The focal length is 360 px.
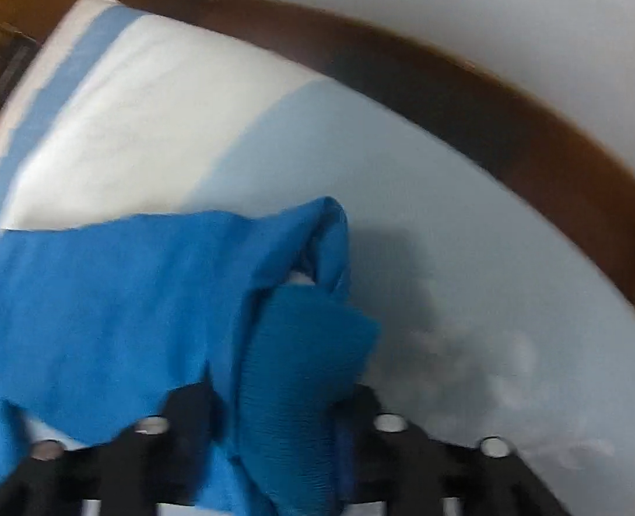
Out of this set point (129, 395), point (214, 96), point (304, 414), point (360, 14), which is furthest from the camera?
point (360, 14)

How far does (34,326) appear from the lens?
21.3 centimetres

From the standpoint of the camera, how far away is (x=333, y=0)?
3.048 ft

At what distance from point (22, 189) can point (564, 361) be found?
0.518 meters

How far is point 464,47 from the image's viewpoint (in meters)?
0.729

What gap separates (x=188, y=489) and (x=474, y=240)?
11.7 centimetres

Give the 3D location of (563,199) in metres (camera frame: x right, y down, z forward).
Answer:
(0.544, -0.129, 0.649)

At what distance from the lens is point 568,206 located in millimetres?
642

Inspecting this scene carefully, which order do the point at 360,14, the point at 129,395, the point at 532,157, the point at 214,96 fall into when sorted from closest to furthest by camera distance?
the point at 129,395 < the point at 214,96 < the point at 532,157 < the point at 360,14

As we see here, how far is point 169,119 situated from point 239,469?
204 mm

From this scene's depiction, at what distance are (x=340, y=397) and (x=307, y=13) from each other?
4.512 feet

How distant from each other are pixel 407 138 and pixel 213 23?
174.9 centimetres

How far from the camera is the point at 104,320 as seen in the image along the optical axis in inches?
6.88

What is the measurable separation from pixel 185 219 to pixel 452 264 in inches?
4.71

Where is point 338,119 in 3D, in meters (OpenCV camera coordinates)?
(0.011, -0.063, 0.158)

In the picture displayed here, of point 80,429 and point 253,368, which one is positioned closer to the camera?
point 253,368

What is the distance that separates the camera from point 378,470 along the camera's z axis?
0.070 metres

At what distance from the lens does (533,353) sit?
103 millimetres

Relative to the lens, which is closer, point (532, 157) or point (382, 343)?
point (382, 343)

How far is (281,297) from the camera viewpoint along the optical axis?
0.325ft

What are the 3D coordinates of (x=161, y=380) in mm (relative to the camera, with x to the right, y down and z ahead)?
(-69, 55, 143)

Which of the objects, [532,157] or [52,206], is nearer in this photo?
[52,206]

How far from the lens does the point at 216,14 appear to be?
1431mm
